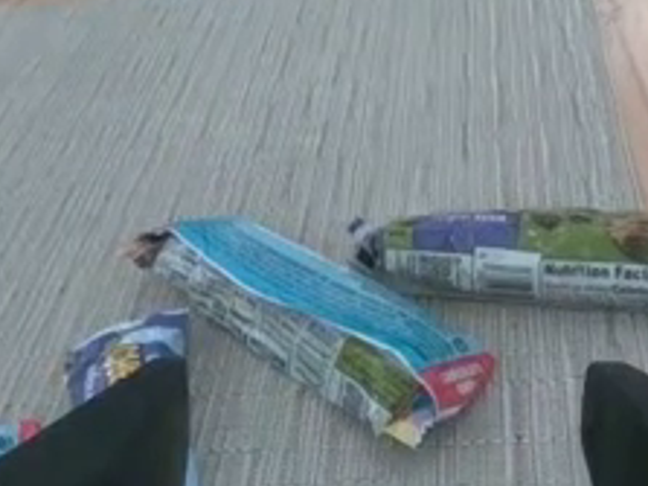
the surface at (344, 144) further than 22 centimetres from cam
yes
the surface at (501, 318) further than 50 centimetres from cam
no
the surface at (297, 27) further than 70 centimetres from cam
no
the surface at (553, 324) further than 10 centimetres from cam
yes
